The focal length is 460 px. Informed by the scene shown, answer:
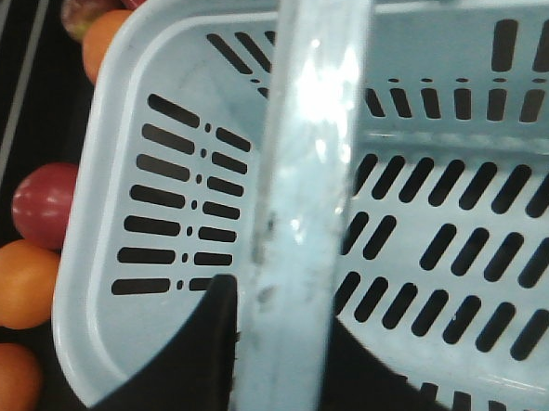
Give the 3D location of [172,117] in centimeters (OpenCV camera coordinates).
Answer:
(-5.5, -4.8, 24.5)

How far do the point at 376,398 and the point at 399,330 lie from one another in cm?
24.3

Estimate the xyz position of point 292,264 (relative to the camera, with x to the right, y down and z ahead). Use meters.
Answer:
(0.003, 0.010, 0.075)

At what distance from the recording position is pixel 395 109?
274 millimetres

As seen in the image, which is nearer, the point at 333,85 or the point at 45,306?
the point at 333,85

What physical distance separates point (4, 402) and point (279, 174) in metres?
0.520

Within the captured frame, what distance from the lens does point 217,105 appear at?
0.876ft

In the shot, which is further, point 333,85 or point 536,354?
point 536,354

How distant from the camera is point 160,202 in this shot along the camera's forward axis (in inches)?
9.79

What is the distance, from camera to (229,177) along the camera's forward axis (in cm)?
31.0

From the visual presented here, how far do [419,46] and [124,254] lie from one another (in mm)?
169

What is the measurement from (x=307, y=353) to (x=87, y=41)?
0.476m

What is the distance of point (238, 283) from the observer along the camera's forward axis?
330 mm

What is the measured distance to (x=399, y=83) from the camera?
0.240 metres

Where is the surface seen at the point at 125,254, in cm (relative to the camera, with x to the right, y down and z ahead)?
(-7.4, 2.5, 23.0)

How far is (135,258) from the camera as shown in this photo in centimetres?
23.7

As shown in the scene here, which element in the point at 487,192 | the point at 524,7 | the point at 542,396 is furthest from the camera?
the point at 487,192

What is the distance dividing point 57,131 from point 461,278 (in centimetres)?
51.5

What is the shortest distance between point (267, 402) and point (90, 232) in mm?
164

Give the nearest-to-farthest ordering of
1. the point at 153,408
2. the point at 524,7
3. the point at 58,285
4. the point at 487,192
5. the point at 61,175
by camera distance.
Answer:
the point at 153,408, the point at 524,7, the point at 58,285, the point at 487,192, the point at 61,175

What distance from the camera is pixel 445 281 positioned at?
0.288 metres

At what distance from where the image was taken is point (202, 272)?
29.1cm

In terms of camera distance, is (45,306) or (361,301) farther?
(45,306)
